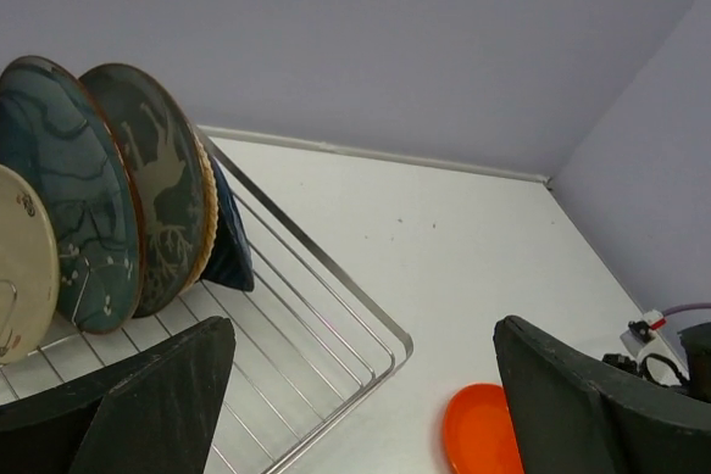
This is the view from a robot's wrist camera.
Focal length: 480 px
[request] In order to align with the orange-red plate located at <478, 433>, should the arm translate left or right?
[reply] Right!
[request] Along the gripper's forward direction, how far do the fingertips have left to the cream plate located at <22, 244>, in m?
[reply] 0.150 metres forward.
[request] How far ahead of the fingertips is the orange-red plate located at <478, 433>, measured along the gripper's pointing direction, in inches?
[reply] Approx. 4.2 inches.
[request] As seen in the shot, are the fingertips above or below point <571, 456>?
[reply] In the shot, the fingertips are above point <571, 456>.
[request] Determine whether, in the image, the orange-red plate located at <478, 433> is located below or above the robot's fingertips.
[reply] In the image, the orange-red plate located at <478, 433> is below the robot's fingertips.
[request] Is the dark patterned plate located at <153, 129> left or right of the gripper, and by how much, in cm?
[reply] Approximately 17.6 centimetres left.
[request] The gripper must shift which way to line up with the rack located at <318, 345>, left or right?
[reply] Should be left.
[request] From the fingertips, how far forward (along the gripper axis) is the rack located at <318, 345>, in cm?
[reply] Approx. 18.1 centimetres.
